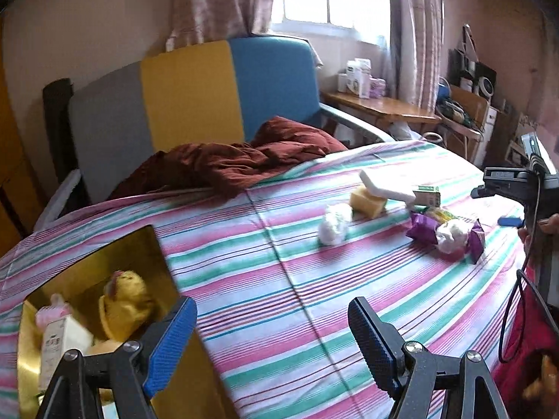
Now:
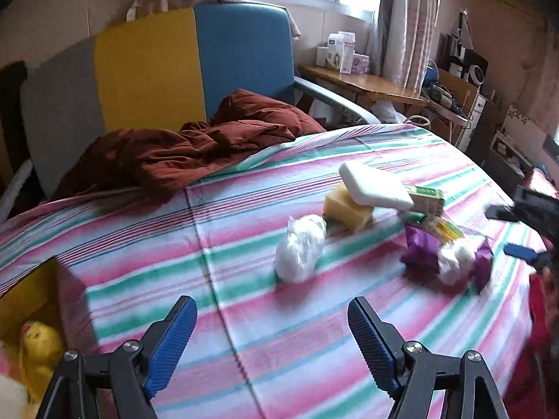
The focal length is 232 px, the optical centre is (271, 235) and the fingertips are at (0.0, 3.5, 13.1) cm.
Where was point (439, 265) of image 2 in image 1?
[437, 238]
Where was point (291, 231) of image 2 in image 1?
[328, 212]
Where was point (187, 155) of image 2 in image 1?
[247, 165]
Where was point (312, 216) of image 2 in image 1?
[342, 204]
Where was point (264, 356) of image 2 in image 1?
[313, 292]
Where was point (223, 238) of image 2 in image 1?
[279, 220]
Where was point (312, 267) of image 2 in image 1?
[343, 238]
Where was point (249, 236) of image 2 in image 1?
[299, 220]
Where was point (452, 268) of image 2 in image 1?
[447, 240]
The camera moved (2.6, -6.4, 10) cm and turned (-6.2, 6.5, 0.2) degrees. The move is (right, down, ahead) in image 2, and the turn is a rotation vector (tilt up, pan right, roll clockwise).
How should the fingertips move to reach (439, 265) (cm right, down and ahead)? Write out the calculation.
In image 1: (437, 238)
Lens distortion: too large to triangulate
Estimated depth ≈ 21.9 cm
Right of the camera ≈ 19.8 cm
Down from the camera ≈ 3.5 cm
Offset = (right, down, depth) - fingertips = (19.8, 3.5, 21.9) - (0.0, 3.5, 13.1) = (19.8, 0.0, 8.8) cm
Would closing now pinch that exact spot? no
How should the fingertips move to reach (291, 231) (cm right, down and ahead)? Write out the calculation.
In image 1: (328, 212)
Lens distortion: small
Without the rotation = (328, 212) rotated by (6.2, -6.5, -0.2) degrees = (301, 187)
Disparity in y = 187 - 231 = -44 px
Pixels from centre = 187 - 235 = -48 px
Depth = (focal length × move down - pixels from centre × move ahead) / disparity = (232 × (-6.4) - (-48) × 10) / (-44) = (-1484.8 - (-480)) / (-44) = -1004.8 / (-44) = 22.8 cm
Right of the camera = (x - centre x) × depth / focal length = (291 - 271) × 22.8 / 232 = 2.0 cm
Down from the camera = (y - centre y) × depth / focal length = (231 - 235) × 22.8 / 232 = -0.4 cm
Offset = (right, down, depth) - fingertips = (2.0, -0.4, 22.8) - (0.0, 3.5, 13.1) = (2.0, -3.9, 9.7) cm
Would closing now pinch that exact spot? no
